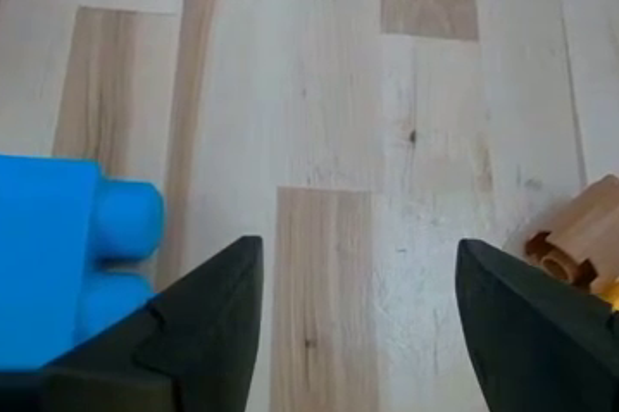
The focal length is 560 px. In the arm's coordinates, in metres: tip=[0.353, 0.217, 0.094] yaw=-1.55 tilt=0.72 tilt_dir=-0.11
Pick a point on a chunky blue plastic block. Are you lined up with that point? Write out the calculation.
Chunky blue plastic block: at (42, 274)
Where the gripper would land if lowered straight down: (305, 310)
Error right in the picture ~ -0.085 m
Error up in the picture ~ 0.006 m
Picture right, in the arm's axes = (cos(yaw), sin(yaw)) = (cos(-1.55), sin(-1.55)) = (0.021, -1.000)
Picture up, in the arm's axes = (-sin(yaw), cos(yaw)) = (1.000, 0.021)
Move = error right * picture right + error up * picture up = -0.085 * (0.021, -1.000) + 0.006 * (1.000, 0.021) = (0.004, 0.085) m
Target = tip + move = (0.353, 0.217) + (0.004, 0.085) = (0.357, 0.302) m
Distance to move = sqrt(0.004**2 + 0.085**2) = 0.085 m
Lined up (within 0.02 m)? 0.085 >= 0.02, so no
